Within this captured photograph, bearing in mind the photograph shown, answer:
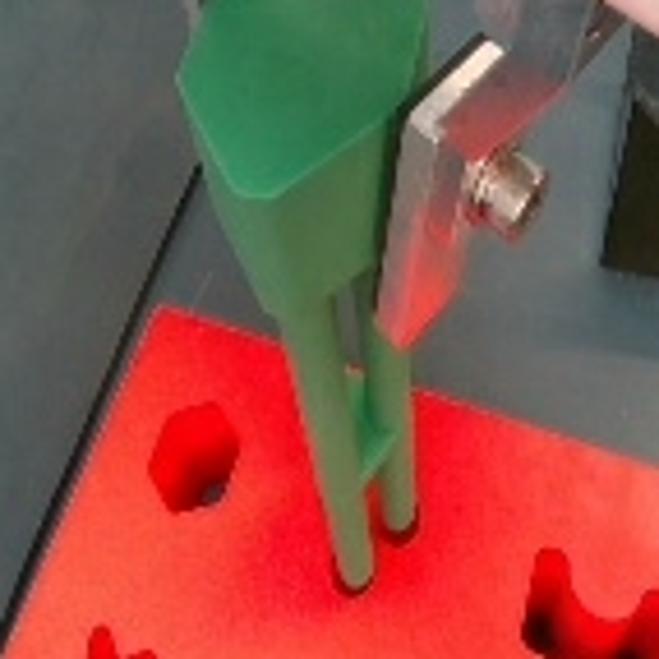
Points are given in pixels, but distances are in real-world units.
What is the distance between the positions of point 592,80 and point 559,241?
82 mm

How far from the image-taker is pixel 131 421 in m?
0.275

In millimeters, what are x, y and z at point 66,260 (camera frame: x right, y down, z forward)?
(-125, -25, 336)

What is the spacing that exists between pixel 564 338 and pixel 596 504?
3.75 inches

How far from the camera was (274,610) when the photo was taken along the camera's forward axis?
0.236m

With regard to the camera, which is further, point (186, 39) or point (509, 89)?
point (186, 39)

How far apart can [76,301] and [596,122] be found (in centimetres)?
26.5

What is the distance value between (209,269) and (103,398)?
0.072 m

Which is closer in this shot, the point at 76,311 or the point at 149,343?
the point at 149,343

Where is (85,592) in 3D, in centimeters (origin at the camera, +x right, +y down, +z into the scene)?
(-8.7, 7.0, 24.8)

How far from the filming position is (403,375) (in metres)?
0.188

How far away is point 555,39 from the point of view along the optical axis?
0.096 meters

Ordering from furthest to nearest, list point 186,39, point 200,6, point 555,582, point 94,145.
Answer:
point 186,39 → point 94,145 → point 555,582 → point 200,6

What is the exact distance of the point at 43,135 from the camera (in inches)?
13.29

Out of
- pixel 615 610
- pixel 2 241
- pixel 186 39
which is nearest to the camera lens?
pixel 615 610

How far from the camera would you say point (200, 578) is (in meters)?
0.244

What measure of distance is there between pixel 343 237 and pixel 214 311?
0.235m

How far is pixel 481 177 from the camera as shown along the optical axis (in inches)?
4.38

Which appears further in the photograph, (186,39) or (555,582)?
(186,39)

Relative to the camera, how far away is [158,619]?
240 mm

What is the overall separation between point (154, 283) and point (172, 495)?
11.1cm

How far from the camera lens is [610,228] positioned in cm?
31.9

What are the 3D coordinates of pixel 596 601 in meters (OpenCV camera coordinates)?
(0.081, 0.062, 0.224)
